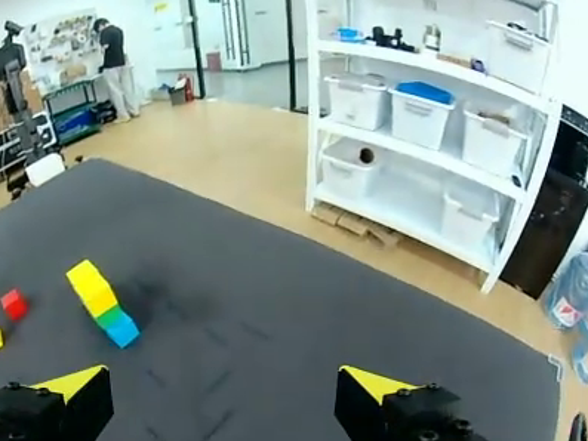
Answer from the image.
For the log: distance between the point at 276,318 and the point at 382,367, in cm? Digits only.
14.0
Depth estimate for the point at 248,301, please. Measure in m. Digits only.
0.381
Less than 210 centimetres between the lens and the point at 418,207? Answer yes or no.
Yes
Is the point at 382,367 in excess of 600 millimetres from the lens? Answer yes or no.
No
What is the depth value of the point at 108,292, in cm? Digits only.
27.4
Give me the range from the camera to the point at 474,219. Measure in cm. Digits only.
131.3
